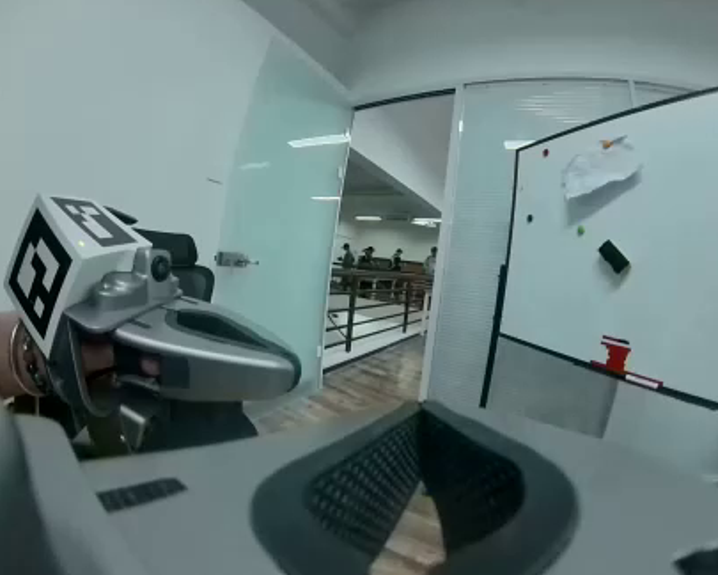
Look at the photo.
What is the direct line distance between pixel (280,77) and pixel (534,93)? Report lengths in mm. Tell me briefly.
Estimated: 1368 millimetres.
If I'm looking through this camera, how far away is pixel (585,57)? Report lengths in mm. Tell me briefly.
Roughly 838 millimetres from the viewpoint.
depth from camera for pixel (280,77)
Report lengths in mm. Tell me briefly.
Around 1232 millimetres.
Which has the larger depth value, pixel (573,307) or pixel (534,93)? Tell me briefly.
Pixel (534,93) is further.
